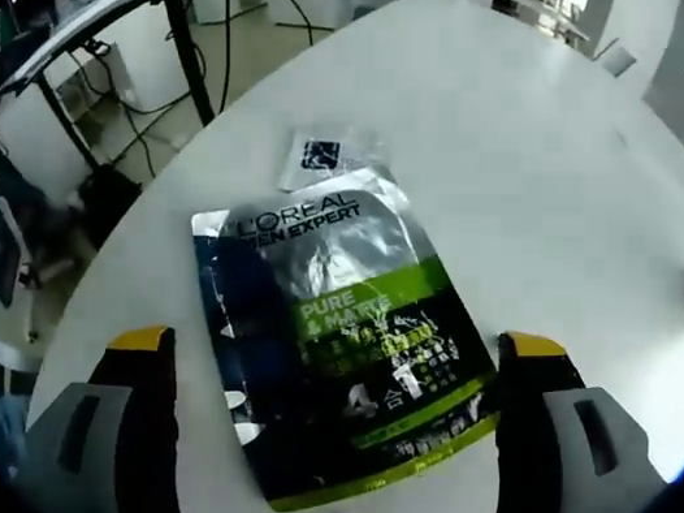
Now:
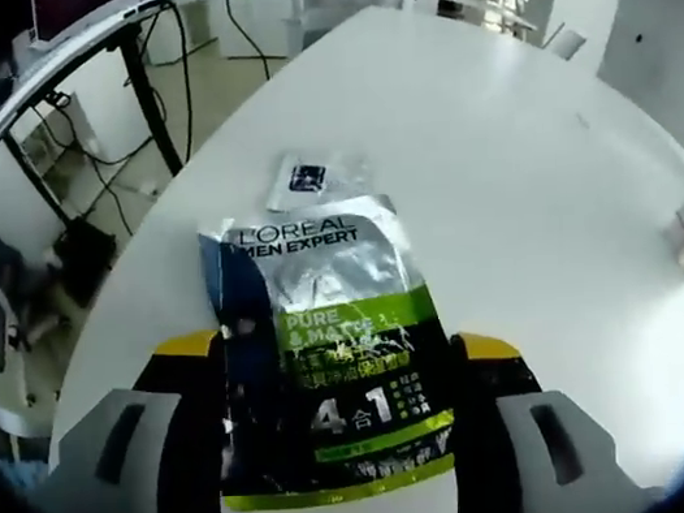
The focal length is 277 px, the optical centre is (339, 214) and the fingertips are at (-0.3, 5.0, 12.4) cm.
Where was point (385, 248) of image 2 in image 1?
[390, 220]
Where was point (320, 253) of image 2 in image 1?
[324, 233]
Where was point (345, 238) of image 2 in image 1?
[348, 215]
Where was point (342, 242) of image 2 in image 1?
[346, 220]
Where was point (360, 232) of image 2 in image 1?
[363, 207]
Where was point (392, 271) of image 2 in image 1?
[400, 243]
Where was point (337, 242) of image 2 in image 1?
[340, 220]
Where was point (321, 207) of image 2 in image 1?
[321, 185]
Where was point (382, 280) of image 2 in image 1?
[392, 254]
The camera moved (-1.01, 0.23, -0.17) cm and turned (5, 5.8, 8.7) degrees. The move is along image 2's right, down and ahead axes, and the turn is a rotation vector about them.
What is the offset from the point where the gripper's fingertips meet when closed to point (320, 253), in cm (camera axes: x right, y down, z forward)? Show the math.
Match in image 1: (324, 233)
Lens distortion: small
Corrected for the turn = (324, 233) rotated by (-5, -5.8, -8.7) degrees = (300, 262)
Disparity in x = 300 − 320 = -20 px
Pixels from centre = 300 − 339 = -39 px
Depth = (focal length × move right − pixels from centre × move ahead) / disparity = (277 × (-1.01) − (-39) × (-0.17)) / (-20) = (-279.77 − 6.63) / (-20) = -286.4 / (-20) = 14.3 cm
Right of the camera = (x − centre x) × depth / focal length = (320 − 339) × 14.3 / 277 = -1.0 cm
Down from the camera = (y − centre y) × depth / focal length = (253 − 214) × 14.3 / 277 = 2.0 cm
Offset = (right, down, depth) − fingertips = (-1.0, 2.0, 14.3) − (-0.3, 5.0, 12.4) = (-0.7, -3.0, 1.9) cm
Between the fingers? no
